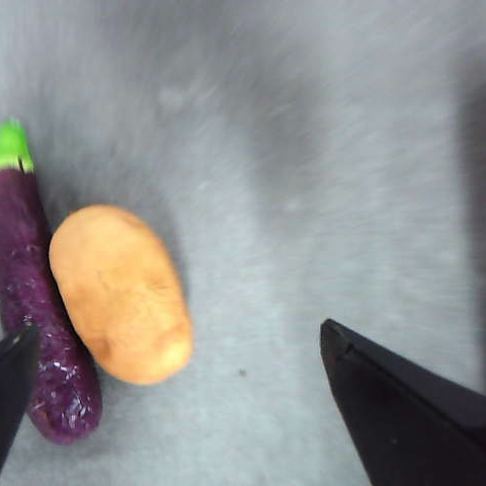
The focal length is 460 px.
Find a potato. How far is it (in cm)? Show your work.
Position in the image: (114, 272)
Edge pixels: (88, 206), (158, 381)
Apparent span = √((158 - 88)² + (381 - 206)²) = 188 px
Real span ≈ 9.5 cm
Distance from the camera = focal length · real span / apparent span = 460 · 9.5 / 188 = 23.2 cm
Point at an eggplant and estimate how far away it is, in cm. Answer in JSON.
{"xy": [65, 407], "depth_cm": 23.0}
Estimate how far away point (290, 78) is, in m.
0.295
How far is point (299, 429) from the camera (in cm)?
28.2
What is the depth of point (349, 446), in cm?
28.4
